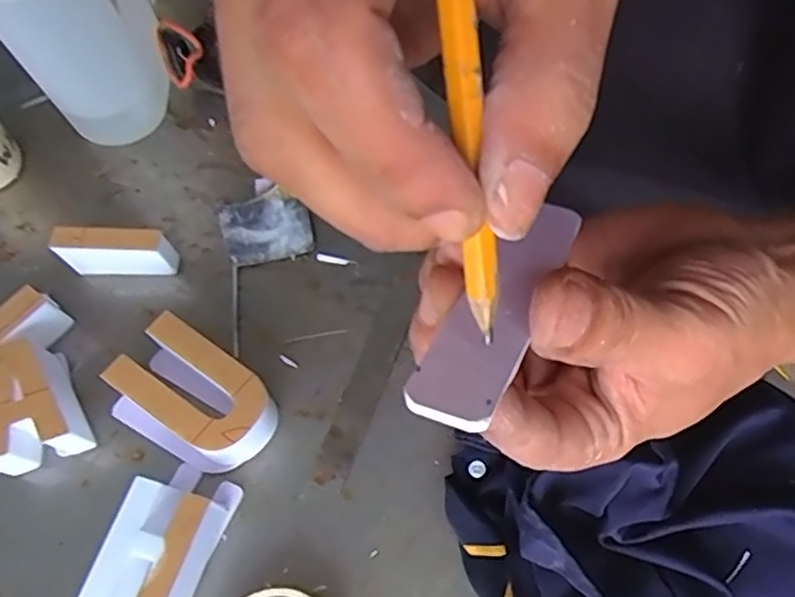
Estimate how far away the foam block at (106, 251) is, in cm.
53.6
